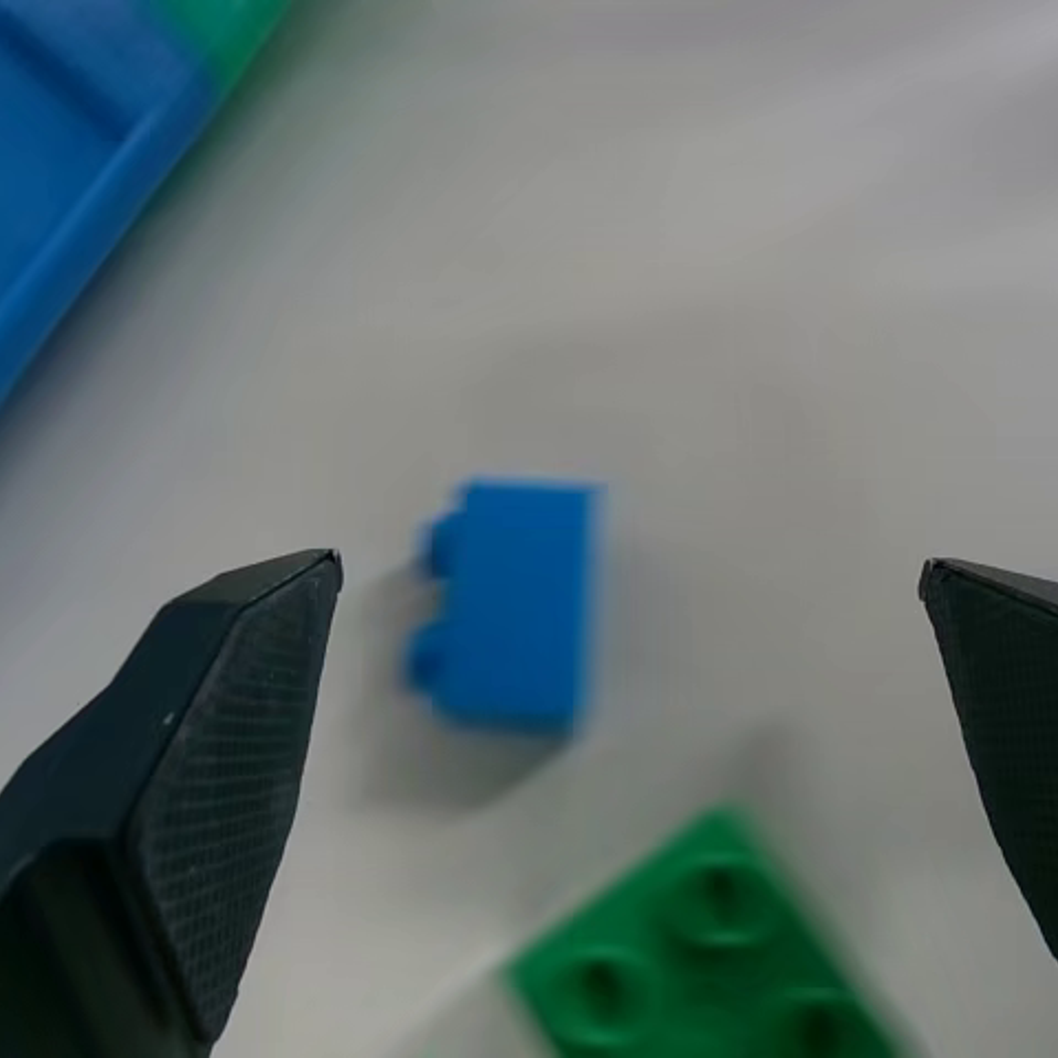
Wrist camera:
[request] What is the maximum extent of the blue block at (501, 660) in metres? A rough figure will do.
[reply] 0.03 m
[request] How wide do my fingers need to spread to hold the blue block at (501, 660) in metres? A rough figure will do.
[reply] 0.02 m
